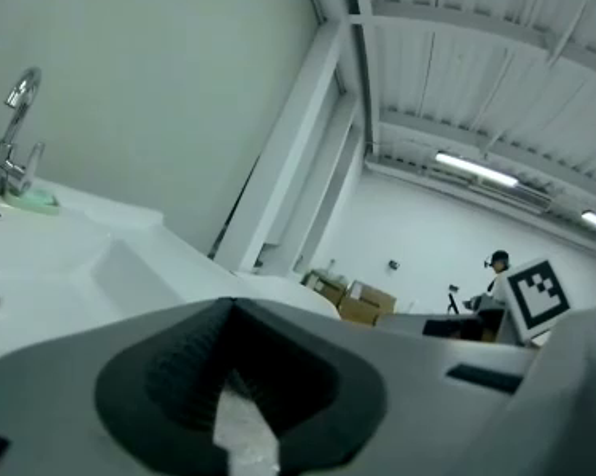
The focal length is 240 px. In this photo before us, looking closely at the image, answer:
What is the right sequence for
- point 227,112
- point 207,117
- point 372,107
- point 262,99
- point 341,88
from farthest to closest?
point 372,107, point 341,88, point 262,99, point 227,112, point 207,117

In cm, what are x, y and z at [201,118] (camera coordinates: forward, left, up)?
(93.0, 42.5, 53.8)

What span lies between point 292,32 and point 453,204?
4.22 m

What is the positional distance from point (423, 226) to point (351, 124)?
229.3 centimetres

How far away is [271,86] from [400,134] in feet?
9.11

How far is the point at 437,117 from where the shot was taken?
277.5 cm

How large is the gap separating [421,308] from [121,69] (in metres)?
4.99

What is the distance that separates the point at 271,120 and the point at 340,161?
6.561ft

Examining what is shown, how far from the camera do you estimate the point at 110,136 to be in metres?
0.59

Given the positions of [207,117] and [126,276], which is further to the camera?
[207,117]

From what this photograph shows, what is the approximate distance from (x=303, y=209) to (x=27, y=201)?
230.1 cm

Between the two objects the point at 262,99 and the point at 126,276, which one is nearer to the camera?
the point at 126,276

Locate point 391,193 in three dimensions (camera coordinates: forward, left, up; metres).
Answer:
(4.416, -1.735, 0.767)

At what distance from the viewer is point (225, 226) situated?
154.8 cm

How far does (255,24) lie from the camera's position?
919 mm

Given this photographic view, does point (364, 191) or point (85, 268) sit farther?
point (364, 191)

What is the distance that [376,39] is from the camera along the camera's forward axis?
1.83 meters

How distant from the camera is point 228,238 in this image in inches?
61.30

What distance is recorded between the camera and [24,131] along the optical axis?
33.7 centimetres

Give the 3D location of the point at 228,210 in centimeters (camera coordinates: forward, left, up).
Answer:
(148.7, 43.9, 16.6)

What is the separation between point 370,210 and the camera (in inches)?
175.61

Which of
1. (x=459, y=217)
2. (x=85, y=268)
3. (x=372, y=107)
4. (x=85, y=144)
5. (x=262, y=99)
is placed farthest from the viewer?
(x=459, y=217)

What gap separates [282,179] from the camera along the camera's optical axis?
155.7 centimetres
